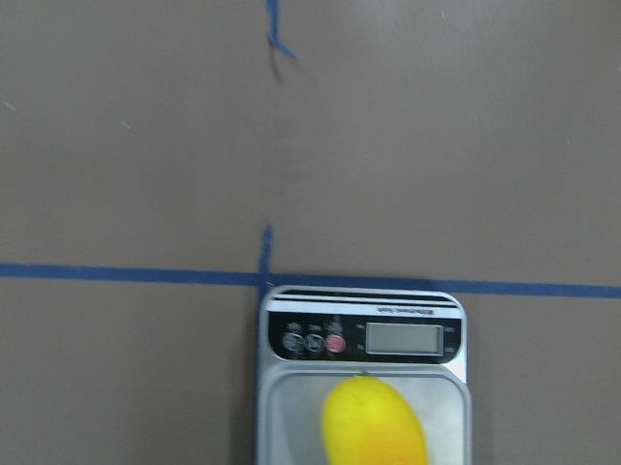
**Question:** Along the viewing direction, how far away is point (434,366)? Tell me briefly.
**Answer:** Around 28.8 centimetres.

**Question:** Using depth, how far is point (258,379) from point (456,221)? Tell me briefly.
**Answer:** About 16.7 centimetres.

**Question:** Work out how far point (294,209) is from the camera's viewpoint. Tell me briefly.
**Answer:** Looks like 29.1 centimetres.

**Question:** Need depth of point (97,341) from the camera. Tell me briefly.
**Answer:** About 27.8 centimetres from the camera.

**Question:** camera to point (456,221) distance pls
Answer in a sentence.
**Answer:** That's 30.6 centimetres.

